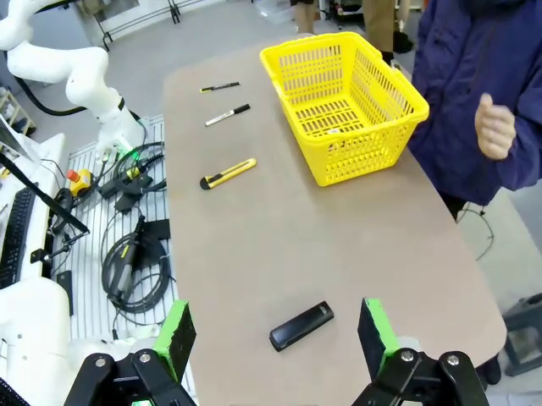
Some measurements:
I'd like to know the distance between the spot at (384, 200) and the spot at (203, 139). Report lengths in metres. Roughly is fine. Close to 0.52 m.
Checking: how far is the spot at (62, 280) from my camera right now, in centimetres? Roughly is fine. Roughly 74 cm.
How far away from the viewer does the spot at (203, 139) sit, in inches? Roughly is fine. The depth is 33 in.
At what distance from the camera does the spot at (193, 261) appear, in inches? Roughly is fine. Somewhere near 26 in.
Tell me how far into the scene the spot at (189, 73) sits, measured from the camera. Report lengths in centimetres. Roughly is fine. Roughly 105 cm from the viewpoint.
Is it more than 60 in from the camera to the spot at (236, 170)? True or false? false
